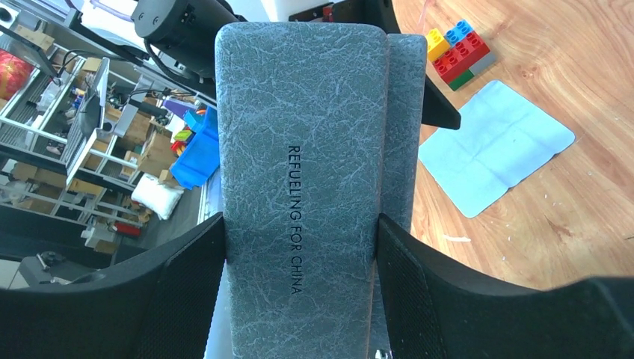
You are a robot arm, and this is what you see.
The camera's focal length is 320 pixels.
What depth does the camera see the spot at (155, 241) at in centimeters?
473.5 centimeters.
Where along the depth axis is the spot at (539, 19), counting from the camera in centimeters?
39.4 centimeters.
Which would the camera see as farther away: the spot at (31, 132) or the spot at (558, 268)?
The spot at (31, 132).
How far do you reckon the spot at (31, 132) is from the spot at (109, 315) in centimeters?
558.3 centimeters.
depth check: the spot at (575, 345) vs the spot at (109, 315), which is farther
The spot at (109, 315).
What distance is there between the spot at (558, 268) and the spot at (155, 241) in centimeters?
521.0 centimeters.
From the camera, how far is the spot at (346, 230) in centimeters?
12.9 centimeters.
